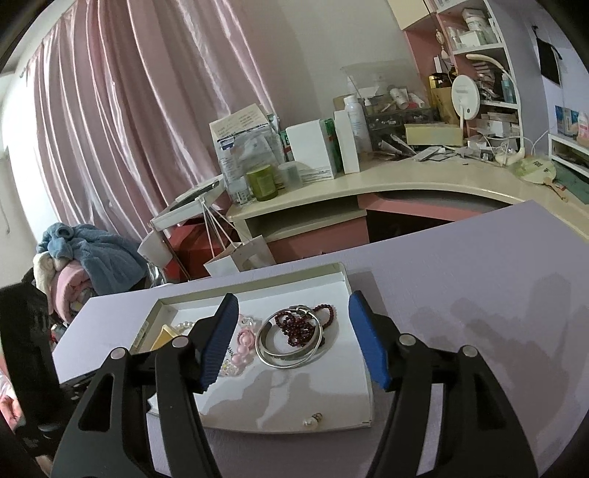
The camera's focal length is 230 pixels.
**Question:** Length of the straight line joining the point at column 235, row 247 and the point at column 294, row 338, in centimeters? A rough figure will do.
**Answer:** 47 cm.

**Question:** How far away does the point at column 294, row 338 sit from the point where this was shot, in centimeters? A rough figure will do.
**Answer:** 22 cm.

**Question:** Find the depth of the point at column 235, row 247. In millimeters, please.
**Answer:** 657 mm.

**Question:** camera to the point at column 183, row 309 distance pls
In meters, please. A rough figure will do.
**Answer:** 0.32 m.

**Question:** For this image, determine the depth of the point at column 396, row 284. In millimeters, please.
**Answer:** 246 mm.

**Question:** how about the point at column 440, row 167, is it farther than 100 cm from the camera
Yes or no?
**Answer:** No.

